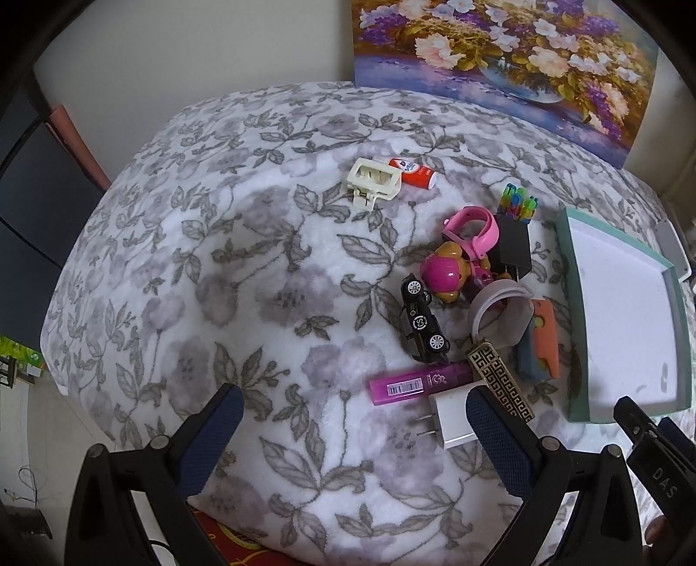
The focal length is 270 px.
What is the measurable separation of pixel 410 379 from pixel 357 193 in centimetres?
18.1

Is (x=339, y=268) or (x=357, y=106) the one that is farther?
(x=357, y=106)

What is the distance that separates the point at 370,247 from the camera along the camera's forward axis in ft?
0.798

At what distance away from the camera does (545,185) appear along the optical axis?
265 millimetres

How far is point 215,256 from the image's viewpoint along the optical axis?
254 millimetres

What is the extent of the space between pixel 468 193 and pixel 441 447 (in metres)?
0.257

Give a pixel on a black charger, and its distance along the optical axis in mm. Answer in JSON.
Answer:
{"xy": [513, 255], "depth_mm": 203}

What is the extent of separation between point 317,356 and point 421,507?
14.9cm

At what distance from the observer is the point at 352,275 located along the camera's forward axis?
234 mm

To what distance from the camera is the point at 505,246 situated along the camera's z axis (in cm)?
20.4

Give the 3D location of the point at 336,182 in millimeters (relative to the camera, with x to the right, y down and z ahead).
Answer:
(-18, -139, 278)

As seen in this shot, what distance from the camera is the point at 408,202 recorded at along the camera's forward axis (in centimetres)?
26.1

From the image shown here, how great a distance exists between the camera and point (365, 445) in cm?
18.2

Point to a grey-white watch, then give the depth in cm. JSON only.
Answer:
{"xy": [500, 314], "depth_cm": 20.9}

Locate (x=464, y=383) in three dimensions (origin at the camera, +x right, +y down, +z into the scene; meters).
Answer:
(0.085, 0.058, 0.185)

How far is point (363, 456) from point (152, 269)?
309 millimetres

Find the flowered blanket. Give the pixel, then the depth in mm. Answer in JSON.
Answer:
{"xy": [244, 270], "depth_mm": 244}

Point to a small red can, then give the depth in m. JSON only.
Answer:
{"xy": [413, 172], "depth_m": 0.255}

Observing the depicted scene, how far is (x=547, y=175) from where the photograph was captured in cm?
27.3

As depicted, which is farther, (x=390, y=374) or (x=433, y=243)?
(x=433, y=243)

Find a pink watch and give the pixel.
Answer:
(476,231)

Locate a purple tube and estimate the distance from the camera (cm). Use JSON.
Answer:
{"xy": [420, 383], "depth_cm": 18.7}

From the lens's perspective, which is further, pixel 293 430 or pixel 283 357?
pixel 283 357
